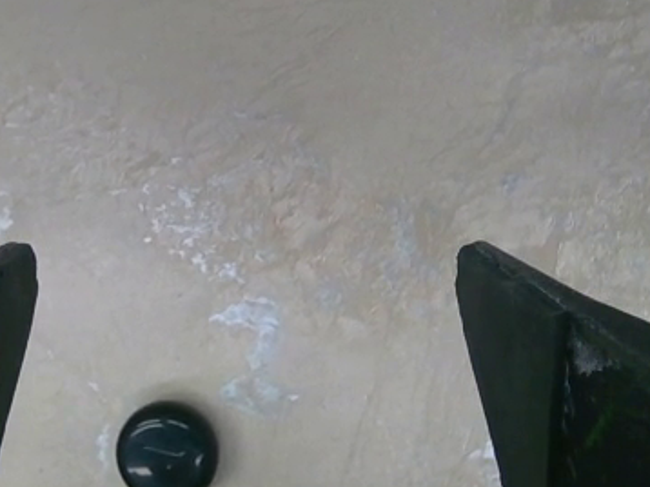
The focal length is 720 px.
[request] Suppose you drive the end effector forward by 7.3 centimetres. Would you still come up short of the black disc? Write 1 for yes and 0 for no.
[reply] 0
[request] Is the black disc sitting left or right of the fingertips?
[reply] left
